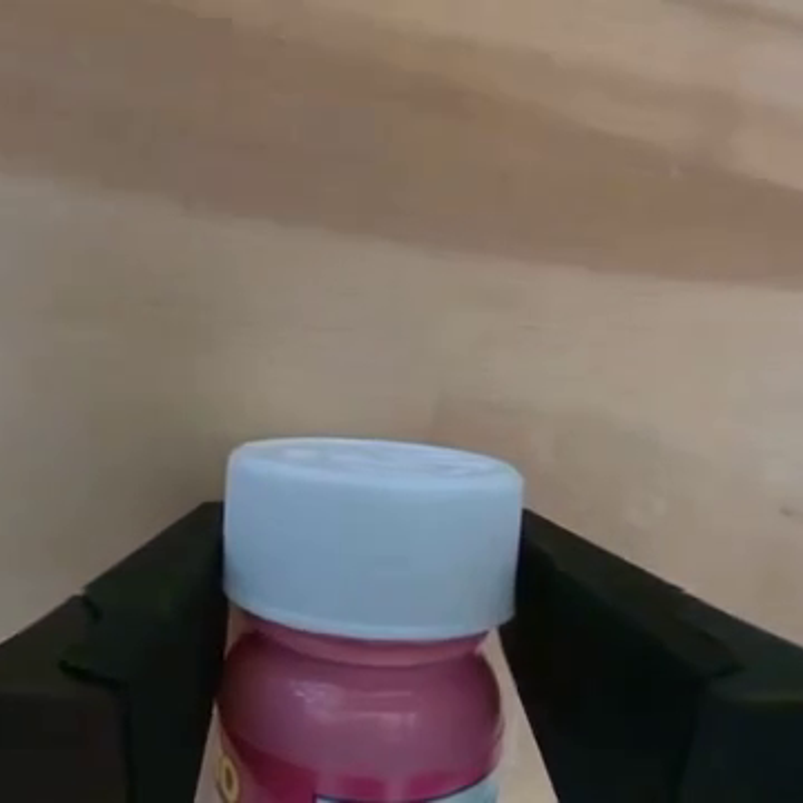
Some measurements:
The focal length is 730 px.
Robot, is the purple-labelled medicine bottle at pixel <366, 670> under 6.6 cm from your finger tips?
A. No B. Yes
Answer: B
